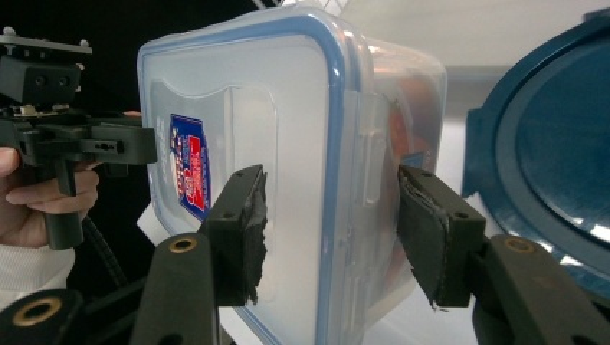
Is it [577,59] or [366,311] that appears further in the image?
[577,59]

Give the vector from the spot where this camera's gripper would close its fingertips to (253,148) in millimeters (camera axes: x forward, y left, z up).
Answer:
(15, 29, 16)

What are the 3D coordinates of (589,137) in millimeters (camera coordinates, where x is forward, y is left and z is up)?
(135, -124, 15)

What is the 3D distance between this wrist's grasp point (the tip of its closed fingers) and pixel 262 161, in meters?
0.03

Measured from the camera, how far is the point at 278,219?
110mm

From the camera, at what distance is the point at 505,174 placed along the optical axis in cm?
14.8

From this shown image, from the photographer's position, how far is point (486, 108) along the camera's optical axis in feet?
0.55

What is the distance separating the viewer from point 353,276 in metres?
0.09

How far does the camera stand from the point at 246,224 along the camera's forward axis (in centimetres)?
7.7

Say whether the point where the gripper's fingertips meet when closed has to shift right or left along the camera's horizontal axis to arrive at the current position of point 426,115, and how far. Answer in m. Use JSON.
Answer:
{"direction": "right", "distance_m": 0.036}

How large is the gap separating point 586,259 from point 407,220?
0.08 meters

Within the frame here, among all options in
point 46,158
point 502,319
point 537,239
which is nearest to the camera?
point 502,319

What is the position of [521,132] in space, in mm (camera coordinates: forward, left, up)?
(152, -107, 19)

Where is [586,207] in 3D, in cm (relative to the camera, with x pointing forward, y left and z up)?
(12.5, -11.3, -1.4)

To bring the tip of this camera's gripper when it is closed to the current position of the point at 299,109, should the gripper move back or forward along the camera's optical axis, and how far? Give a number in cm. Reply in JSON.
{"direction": "back", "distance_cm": 2.2}

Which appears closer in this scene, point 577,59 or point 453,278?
point 453,278

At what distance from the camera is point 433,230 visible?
0.08 m

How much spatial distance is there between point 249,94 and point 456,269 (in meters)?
0.09

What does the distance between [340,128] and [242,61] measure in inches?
2.50

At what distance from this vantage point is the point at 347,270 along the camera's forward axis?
3.47 inches

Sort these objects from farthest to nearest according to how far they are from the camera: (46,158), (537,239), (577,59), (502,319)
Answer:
(46,158), (577,59), (537,239), (502,319)

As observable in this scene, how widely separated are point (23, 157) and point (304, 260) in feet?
0.66

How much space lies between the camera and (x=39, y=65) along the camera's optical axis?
22.0 centimetres

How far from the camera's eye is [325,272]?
0.09 m

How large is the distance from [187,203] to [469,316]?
0.19m

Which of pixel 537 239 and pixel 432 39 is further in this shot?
pixel 432 39

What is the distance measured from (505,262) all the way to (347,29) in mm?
63
